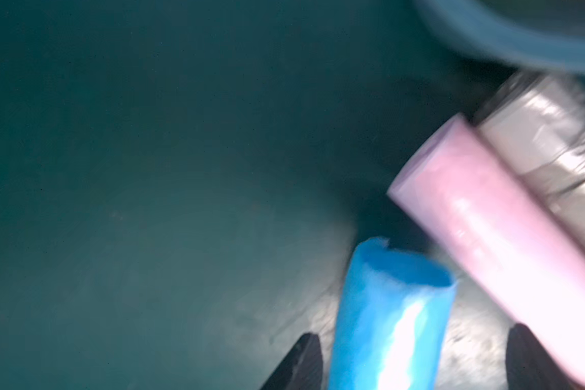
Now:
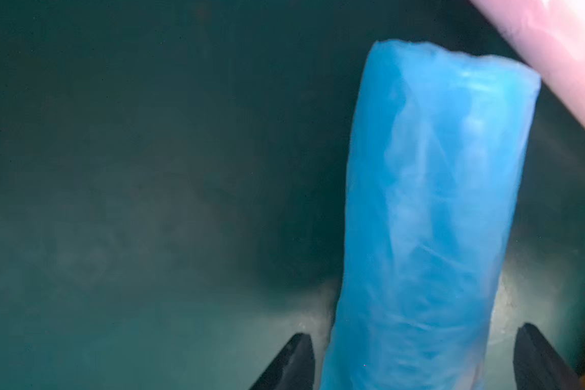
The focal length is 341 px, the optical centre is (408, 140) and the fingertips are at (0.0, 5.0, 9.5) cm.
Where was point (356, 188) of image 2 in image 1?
[339, 345]
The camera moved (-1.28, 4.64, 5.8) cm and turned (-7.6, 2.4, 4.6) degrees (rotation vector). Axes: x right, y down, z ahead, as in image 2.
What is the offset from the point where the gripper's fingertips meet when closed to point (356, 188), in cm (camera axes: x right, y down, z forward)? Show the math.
Same point in image 1: (339, 345)
Lens distortion: small, but non-square pixels can throw off triangulation
Estimated depth ≈ 8.5 cm
Right of the camera = (x - centre x) * depth / focal length = (356 - 408) * 8.5 / 341 = -1.3 cm
Down from the camera = (y - centre y) * depth / focal length = (188 - 140) * 8.5 / 341 = 1.2 cm
From the fingertips = (right, down, depth) - fingertips = (-1.3, 1.2, 8.5) - (0.0, 5.0, 9.5) = (-1.3, -3.8, -1.0) cm
Between the fingers? no
